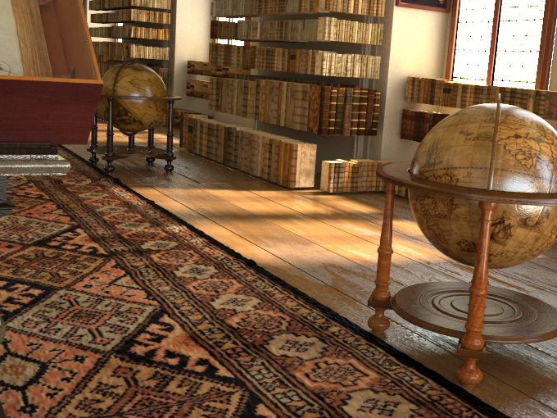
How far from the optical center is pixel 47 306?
4.34 meters

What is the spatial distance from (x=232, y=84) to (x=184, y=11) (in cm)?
545

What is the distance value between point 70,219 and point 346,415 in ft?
13.5

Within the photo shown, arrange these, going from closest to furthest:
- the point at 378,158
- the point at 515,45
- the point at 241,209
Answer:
the point at 241,209 → the point at 515,45 → the point at 378,158

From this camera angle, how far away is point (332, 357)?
3.79 m

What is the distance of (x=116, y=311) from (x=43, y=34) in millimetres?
2460

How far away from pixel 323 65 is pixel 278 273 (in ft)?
13.2

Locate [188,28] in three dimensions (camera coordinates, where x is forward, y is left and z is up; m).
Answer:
(15.95, 1.95, 3.94)

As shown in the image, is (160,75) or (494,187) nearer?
(494,187)

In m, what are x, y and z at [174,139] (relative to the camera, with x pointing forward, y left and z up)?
(13.51, 1.91, 1.27)

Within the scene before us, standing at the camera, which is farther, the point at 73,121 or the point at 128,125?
the point at 128,125

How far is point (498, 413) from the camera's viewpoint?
128 inches

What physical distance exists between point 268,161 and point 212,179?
0.74 m

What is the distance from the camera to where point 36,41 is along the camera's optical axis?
2114mm

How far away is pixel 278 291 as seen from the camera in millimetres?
4860

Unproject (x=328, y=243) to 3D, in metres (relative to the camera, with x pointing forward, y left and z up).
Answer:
(6.36, -0.44, -0.31)

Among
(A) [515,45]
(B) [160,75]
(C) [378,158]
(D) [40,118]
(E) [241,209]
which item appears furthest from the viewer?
(B) [160,75]

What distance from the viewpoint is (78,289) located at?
4694 millimetres

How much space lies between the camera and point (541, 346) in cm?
418

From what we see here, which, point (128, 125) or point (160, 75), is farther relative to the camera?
point (160, 75)

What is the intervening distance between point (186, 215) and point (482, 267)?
13.6 feet

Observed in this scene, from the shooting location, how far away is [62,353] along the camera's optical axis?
370 centimetres

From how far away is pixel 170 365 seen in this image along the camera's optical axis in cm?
361
